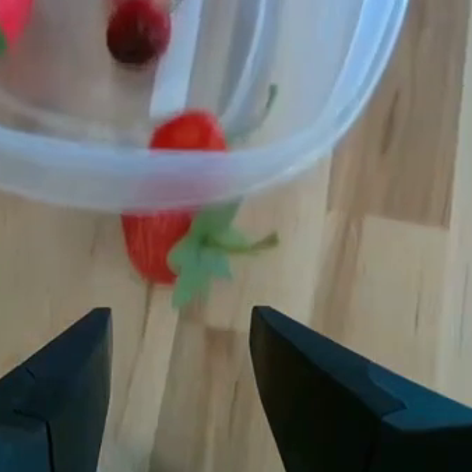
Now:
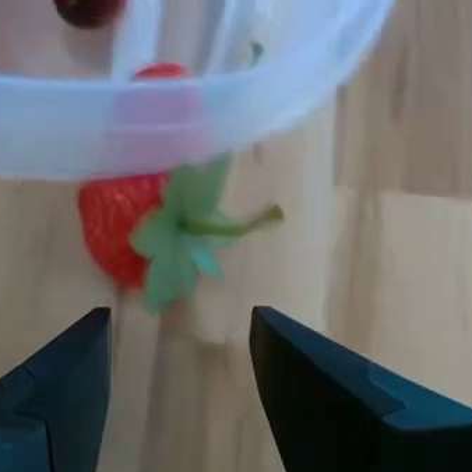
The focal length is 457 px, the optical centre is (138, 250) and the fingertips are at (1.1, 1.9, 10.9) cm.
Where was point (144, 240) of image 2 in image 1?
[174, 257]
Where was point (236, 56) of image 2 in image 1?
[255, 96]
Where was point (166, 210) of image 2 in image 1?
[192, 236]
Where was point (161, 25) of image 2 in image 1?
[194, 64]
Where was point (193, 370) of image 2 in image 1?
[202, 349]
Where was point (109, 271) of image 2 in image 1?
[145, 275]
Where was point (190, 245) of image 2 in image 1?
[209, 256]
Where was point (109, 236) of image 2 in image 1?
[147, 252]
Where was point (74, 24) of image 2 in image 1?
[122, 62]
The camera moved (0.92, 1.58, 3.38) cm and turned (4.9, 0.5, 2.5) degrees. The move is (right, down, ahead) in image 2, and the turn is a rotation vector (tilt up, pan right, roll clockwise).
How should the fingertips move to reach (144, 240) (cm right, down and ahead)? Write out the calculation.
In image 1: (174, 257)
Lens distortion: small
With the camera's turn undone = (174, 257) rotated by (-4.9, -0.5, -2.5) degrees = (171, 295)
Disparity in y = 295 − 240 = 55 px
Pixels from centre = 295 − 250 = 45 px
Depth = (focal length × move down − pixels from centre × move ahead) / disparity = (457 × 1.58 − 45 × 3.38) / 55 = (722.06 − 152.1) / 55 = 569.96 / 55 = 10.4 cm
Right of the camera = (x − centre x) × depth / focal length = (144 − 138) × 10.4 / 457 = 0.1 cm
Down from the camera = (y − centre y) × depth / focal length = (240 − 250) × 10.4 / 457 = -0.2 cm
Offset = (right, down, depth) − fingertips = (0.1, -0.2, 10.4) − (1.1, 1.9, 10.9) = (-1.0, -2.1, -0.5) cm
Between the fingers? no
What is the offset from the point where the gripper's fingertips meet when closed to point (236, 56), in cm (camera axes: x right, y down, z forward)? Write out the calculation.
In image 1: (255, 96)
Lens distortion: small
With the camera's turn undone = (255, 96) rotated by (-4.9, -0.5, -2.5) degrees = (242, 134)
Disparity in y = 134 − 56 = 78 px
Pixels from centre = 134 − 250 = -116 px
Depth = (focal length × move down − pixels from centre × move ahead) / disparity = (457 × 1.58 − (-116) × 3.38) / 78 = (722.06 − (-392.08)) / 78 = 1114.14 / 78 = 14.3 cm
Right of the camera = (x − centre x) × depth / focal length = (236 − 138) × 14.3 / 457 = 3.1 cm
Down from the camera = (y − centre y) × depth / focal length = (56 − 250) × 14.3 / 457 = -6.1 cm
Offset = (right, down, depth) − fingertips = (3.1, -6.1, 14.3) − (1.1, 1.9, 10.9) = (2.0, -8.0, 3.4) cm
Between the fingers? no
